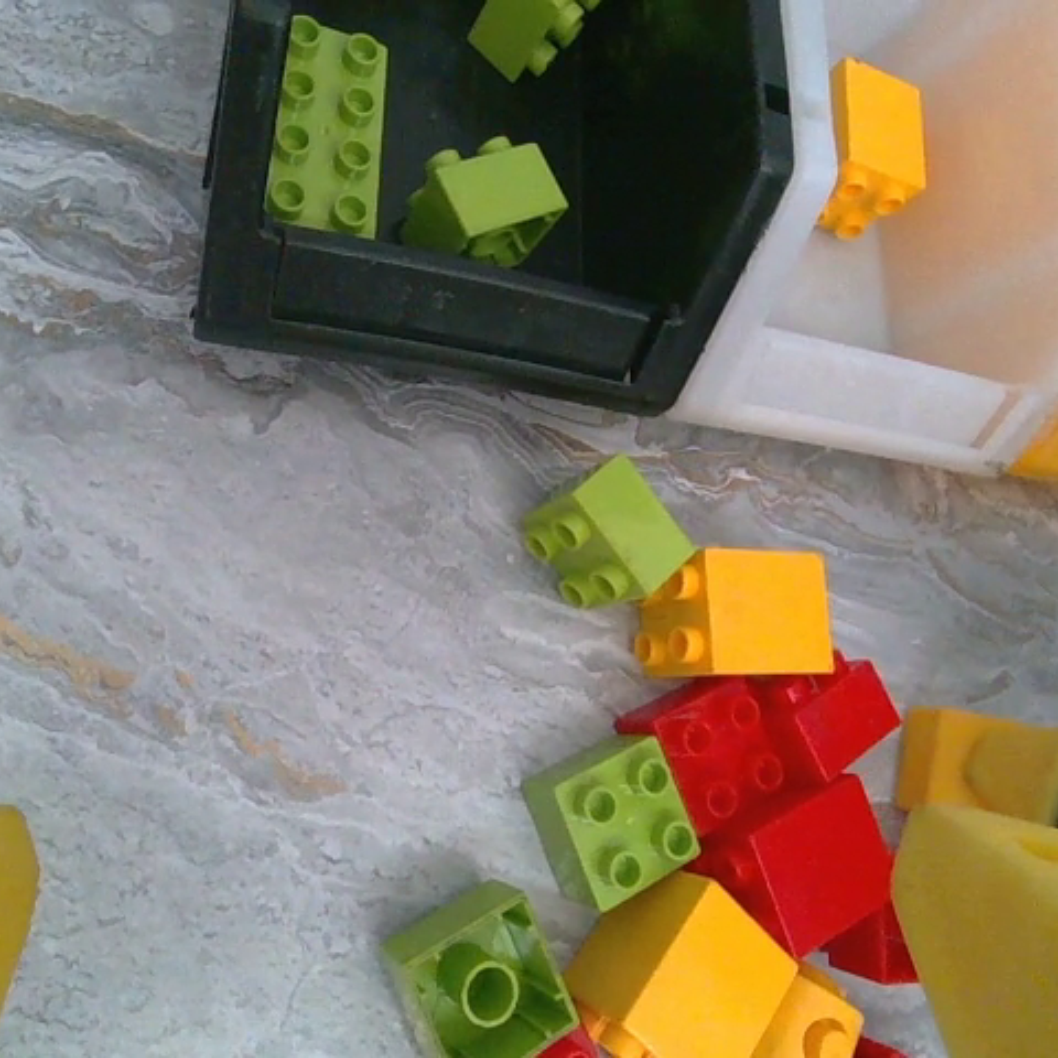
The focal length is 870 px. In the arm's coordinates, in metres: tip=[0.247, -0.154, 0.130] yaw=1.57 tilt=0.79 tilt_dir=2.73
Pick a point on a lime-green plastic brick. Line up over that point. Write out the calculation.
Lime-green plastic brick: at (472, 968)
Where the gripper would land: (274, 804)
Gap right in the picture: about 0.040 m
Gap up in the picture: about -0.034 m
Picture right, in the arm's axes = (cos(yaw), sin(yaw)) = (cos(1.57), sin(1.57)) = (0.001, 1.000)
Picture up, in the arm's axes = (-sin(yaw), cos(yaw)) = (-1.000, 0.001)
Move = gap right * picture right + gap up * picture up = 0.040 * (0.001, 1.000) + (-0.034) * (-1.000, 0.001) = (0.034, 0.040) m
New position = tip + move = (0.247, -0.154) + (0.034, 0.040) = (0.281, -0.114) m
Distance to move = sqrt(0.034^2 + 0.040^2) = 0.052 m
Lined up before the move (within 0.02 m)? 0.052 >= 0.02, so no
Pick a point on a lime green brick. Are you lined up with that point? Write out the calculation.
Lime green brick: at (488, 208)
Where the gripper would land: (274, 804)
Gap right in the picture: about 0.038 m
Gap up in the picture: about 0.141 m
Picture right, in the arm's axes = (cos(yaw), sin(yaw)) = (cos(1.57), sin(1.57)) = (0.001, 1.000)
Picture up, in the arm's axes = (-sin(yaw), cos(yaw)) = (-1.000, 0.001)
Move = gap right * picture right + gap up * picture up = 0.038 * (0.001, 1.000) + 0.141 * (-1.000, 0.001) = (-0.141, 0.038) m
New position = tip + move = (0.247, -0.154) + (-0.141, 0.038) = (0.106, -0.116) m
Distance to move = sqrt((-0.141)^2 + 0.038^2) = 0.146 m
Lined up (within 0.02 m)? 0.146 >= 0.02, so no
